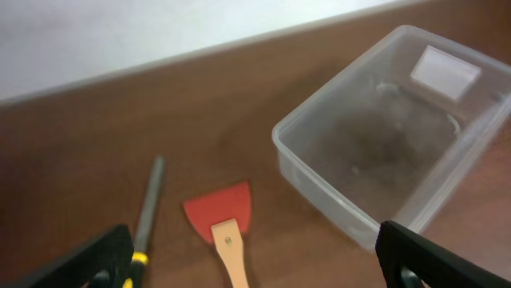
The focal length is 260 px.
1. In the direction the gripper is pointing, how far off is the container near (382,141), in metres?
To be level with the container near (382,141), the gripper must still advance 0.305 m.
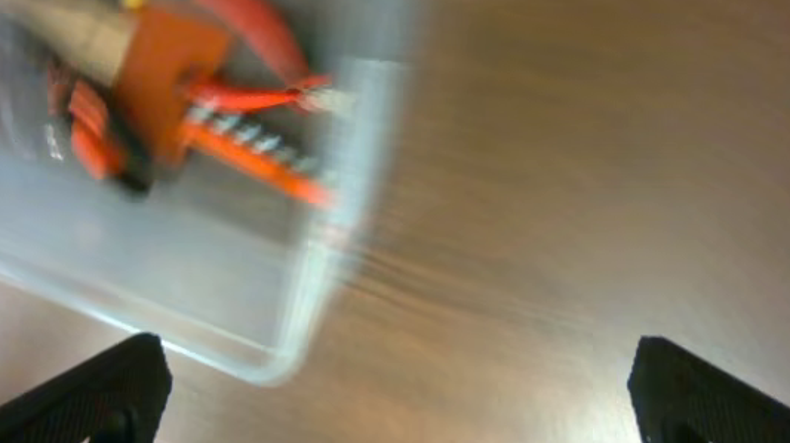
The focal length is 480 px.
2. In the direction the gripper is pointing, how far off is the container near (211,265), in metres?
To be level with the container near (211,265), the gripper must still advance 0.184 m.
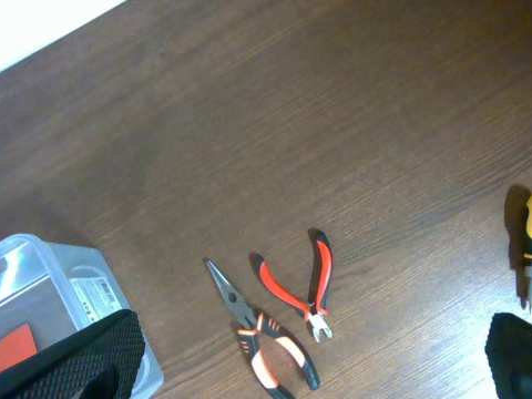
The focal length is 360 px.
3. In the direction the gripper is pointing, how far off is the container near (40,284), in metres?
To be level with the container near (40,284), the gripper must still advance 0.236 m.
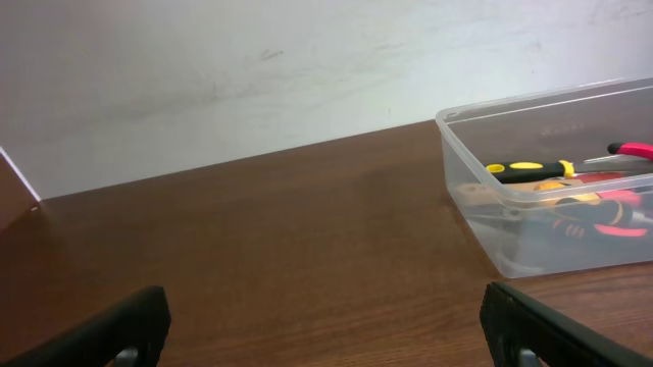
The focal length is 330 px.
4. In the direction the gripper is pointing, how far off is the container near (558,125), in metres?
To be level with the container near (558,125), the gripper must still advance 0.307 m.
